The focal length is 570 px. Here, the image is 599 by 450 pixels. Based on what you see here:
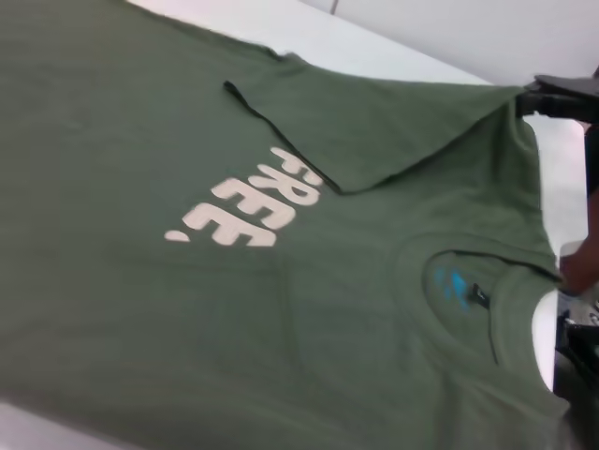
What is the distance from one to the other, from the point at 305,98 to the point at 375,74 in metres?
0.175

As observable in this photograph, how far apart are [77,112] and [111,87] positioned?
0.053 m

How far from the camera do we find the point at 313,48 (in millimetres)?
706

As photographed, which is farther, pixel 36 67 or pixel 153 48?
pixel 153 48

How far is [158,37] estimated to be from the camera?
0.558 meters

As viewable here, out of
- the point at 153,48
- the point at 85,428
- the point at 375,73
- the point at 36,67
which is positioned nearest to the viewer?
the point at 85,428

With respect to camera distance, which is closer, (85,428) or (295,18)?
(85,428)

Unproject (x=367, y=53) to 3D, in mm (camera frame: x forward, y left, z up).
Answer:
(759, -98, 231)

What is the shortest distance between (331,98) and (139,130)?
219mm

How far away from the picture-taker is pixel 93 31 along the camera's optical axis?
1.751 feet

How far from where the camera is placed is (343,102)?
1.837 ft

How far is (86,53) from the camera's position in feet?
1.599

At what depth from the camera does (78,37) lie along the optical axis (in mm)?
511

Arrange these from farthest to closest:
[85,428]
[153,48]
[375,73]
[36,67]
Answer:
[375,73]
[153,48]
[36,67]
[85,428]

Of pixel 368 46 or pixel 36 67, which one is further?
pixel 368 46

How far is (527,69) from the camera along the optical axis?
81.5 cm

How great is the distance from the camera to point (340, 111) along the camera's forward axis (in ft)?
1.789

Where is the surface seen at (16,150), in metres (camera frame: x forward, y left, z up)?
(0.351, 0.169, 0.048)

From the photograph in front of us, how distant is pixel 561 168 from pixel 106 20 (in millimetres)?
490

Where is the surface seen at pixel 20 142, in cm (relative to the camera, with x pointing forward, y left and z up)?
(35.8, 17.0, 5.4)

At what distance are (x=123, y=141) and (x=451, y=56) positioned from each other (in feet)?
1.964

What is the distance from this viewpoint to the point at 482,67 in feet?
2.737

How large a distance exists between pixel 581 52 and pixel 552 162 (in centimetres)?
26.5
